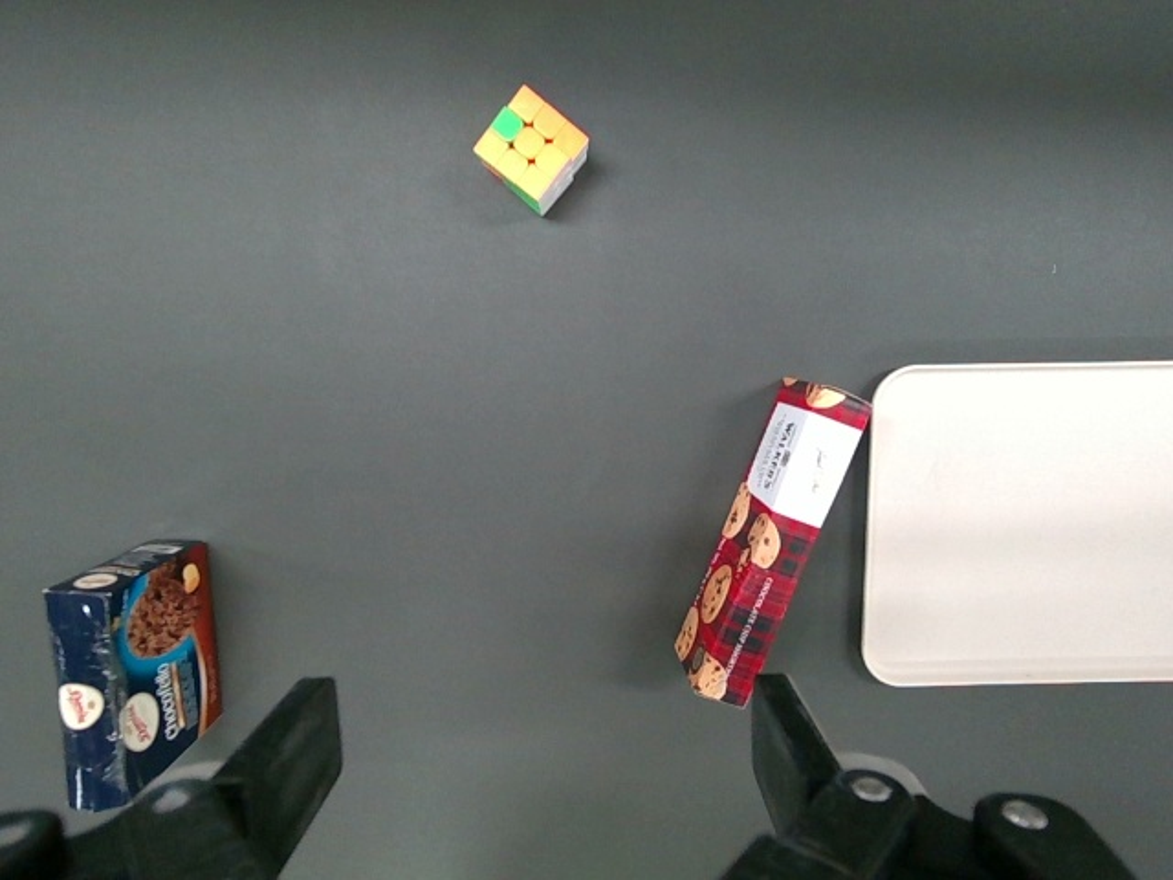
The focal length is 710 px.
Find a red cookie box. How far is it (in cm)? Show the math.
Pixel: (774, 538)
Edge pixels: (701, 693), (831, 387)
Size in the image = √((831 − 701)² + (693 − 387)²) = 332 px
Real size ≈ 23.0 cm
Depth = focal length × real size ÷ size in the image = 710 × 23.0 ÷ 332 = 49.2 cm
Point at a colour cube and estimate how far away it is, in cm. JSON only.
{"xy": [530, 147], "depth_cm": 47.7}
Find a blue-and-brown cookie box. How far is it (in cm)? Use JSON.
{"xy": [132, 664], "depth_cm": 49.4}
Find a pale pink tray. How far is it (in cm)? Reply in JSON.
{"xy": [1021, 521], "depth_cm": 57.2}
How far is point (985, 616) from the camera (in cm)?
58.4
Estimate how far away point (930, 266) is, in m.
0.545
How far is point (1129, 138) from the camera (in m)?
0.532
